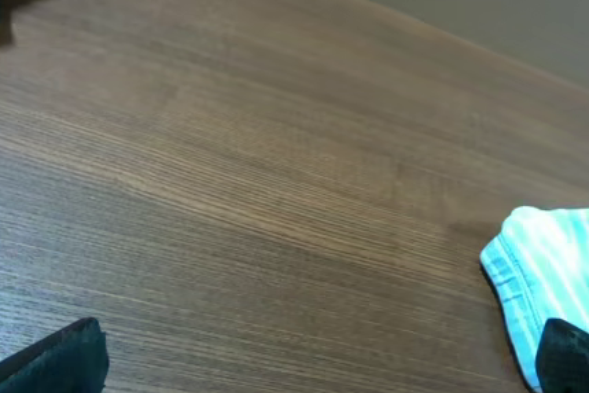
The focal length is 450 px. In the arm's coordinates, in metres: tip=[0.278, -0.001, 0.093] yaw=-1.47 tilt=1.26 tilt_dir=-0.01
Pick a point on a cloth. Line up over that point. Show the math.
Cloth: pixel (580, 264)
Spot straight below the gripper: below the picture
Offset right in the picture: about 0.187 m
Offset up in the picture: about 0.112 m
Picture right, in the arm's axes = (cos(yaw), sin(yaw)) = (cos(-1.47), sin(-1.47)) = (0.101, -0.995)
Picture up, in the arm's axes = (-sin(yaw), cos(yaw)) = (0.995, 0.101)
Move = offset right * picture right + offset up * picture up = 0.187 * (0.101, -0.995) + 0.112 * (0.995, 0.101) = (0.130, -0.175) m
New position = tip + move = (0.278, -0.001) + (0.130, -0.175) = (0.408, -0.176) m
Distance to move = sqrt(0.130^2 + (-0.175)^2) = 0.218 m
Lined up before the move (within 0.02 m)? 0.218 >= 0.02, so no
